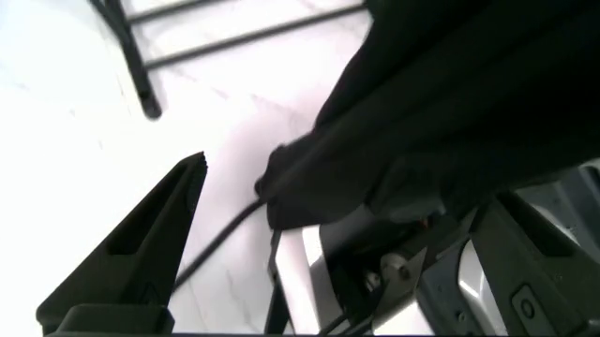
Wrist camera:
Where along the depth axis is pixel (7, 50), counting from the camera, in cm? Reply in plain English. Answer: About 75.5 cm from the camera.
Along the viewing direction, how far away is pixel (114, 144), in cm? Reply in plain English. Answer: Close to 75.2 cm.
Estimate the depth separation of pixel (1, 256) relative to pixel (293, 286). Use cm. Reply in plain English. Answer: Looks like 14.7 cm.
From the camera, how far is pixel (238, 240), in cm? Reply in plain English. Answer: Looks like 74.5 cm.
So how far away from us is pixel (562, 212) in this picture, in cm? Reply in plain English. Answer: Pixel (562, 212) sits about 34.9 cm away.
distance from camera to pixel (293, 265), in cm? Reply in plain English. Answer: 51.8 cm.
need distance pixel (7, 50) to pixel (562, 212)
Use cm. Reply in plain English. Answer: Somewhere around 117.0 cm.
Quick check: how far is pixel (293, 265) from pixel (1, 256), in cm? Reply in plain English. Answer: Just about 66.1 cm.
